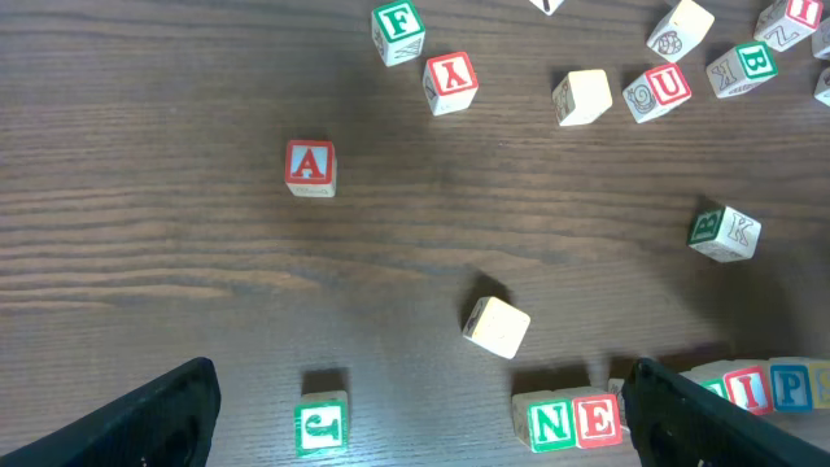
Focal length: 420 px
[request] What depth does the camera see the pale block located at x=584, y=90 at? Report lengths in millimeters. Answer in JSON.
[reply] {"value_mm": 307}
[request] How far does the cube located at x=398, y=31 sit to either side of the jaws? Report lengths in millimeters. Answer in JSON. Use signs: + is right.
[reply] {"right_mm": -13}
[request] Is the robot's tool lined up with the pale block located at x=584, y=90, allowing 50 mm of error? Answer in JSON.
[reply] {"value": false}
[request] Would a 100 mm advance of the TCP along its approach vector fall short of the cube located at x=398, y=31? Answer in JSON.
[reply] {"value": true}
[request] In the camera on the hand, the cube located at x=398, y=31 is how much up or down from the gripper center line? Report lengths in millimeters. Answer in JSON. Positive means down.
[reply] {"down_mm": -70}
